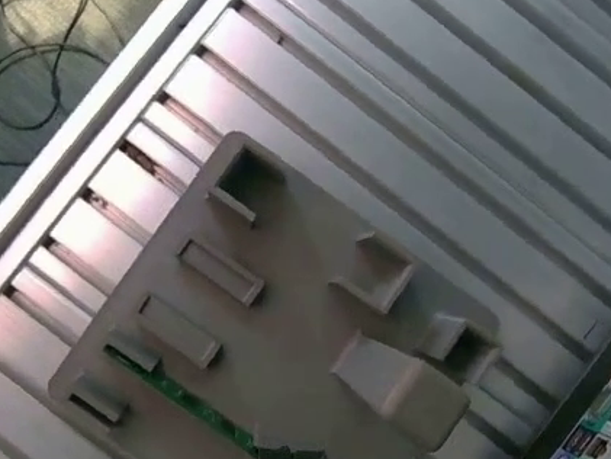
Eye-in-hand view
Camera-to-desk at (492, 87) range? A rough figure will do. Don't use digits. three hundred ninety-seven millimetres
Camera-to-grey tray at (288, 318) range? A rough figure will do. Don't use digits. three hundred sixty-three millimetres
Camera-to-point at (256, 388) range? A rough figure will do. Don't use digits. three hundred fifty-eight millimetres
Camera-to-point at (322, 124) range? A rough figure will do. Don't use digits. three hundred eighty-two millimetres
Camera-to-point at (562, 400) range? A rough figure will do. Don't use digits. three hundred seventy-five millimetres
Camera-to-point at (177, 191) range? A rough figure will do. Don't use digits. three hundred seventy-five millimetres
